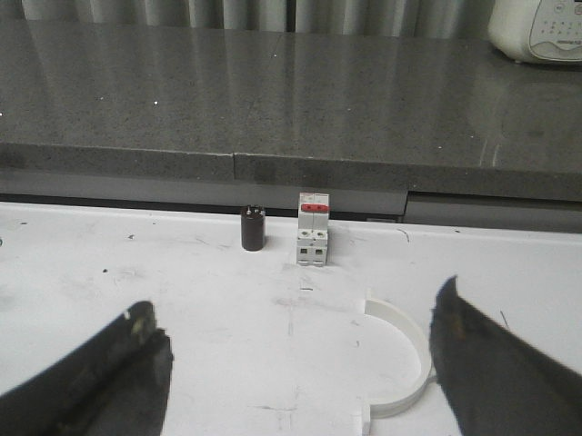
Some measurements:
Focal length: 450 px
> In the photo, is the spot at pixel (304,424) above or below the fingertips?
Below
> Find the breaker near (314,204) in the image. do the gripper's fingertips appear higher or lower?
Lower
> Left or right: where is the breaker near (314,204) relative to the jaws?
Right
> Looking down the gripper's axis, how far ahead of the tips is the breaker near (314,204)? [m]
Around 0.386 meters
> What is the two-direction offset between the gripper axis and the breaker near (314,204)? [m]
0.024 meters right, 0.107 meters down
